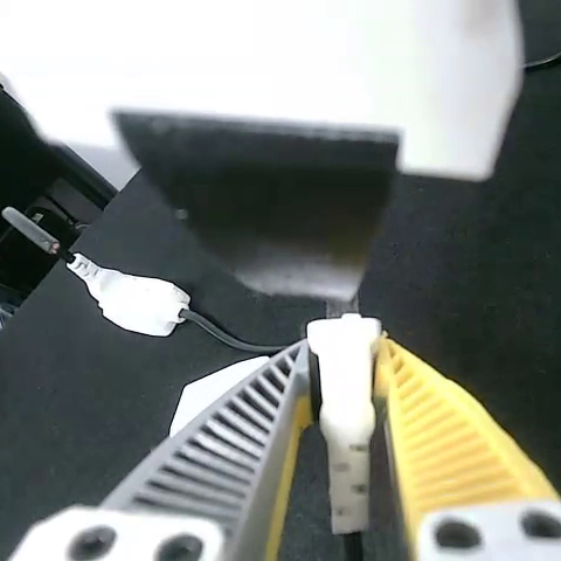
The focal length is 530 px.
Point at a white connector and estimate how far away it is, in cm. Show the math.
Pixel: (345, 434)
Endpoints: (344, 314), (344, 533)
Apparent size = 533 - 314 = 219 px
Physical size: about 4.5 cm
Depth = focal length * physical size / apparent size = 530 * 4.5 / 219 = 10.9 cm
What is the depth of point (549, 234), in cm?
23.4
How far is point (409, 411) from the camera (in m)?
0.104
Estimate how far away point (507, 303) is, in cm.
22.3
